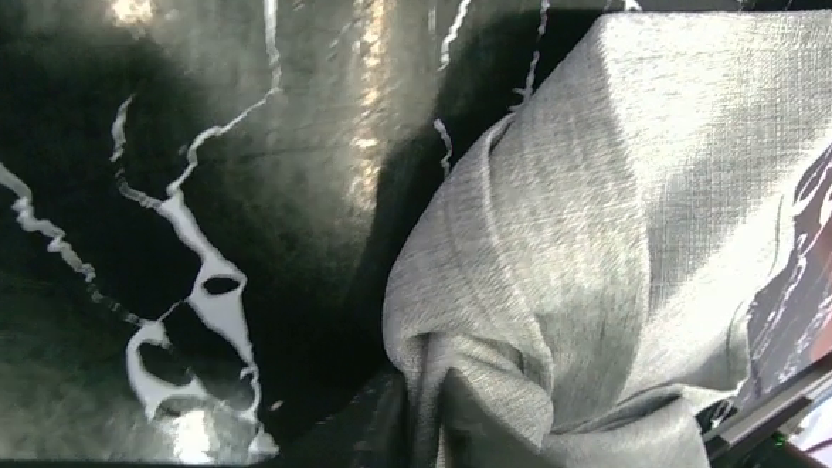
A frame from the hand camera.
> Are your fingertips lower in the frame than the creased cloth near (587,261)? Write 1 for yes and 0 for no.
1
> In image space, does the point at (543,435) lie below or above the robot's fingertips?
below
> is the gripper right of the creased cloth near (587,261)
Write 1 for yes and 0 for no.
0
